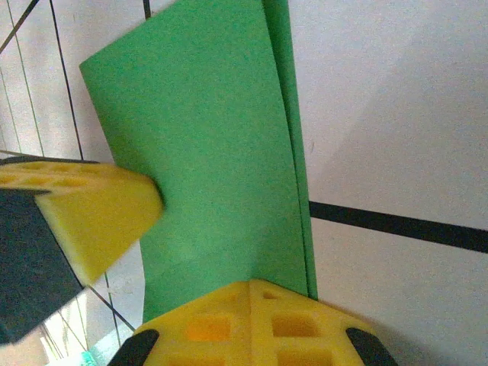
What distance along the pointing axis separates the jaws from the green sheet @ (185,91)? Approximately 1.6 cm.
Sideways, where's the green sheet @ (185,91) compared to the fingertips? Left by 1.8 cm.
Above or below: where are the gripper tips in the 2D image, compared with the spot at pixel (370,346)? Above.
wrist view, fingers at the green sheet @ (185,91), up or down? Up.
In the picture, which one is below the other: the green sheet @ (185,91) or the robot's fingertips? The robot's fingertips.
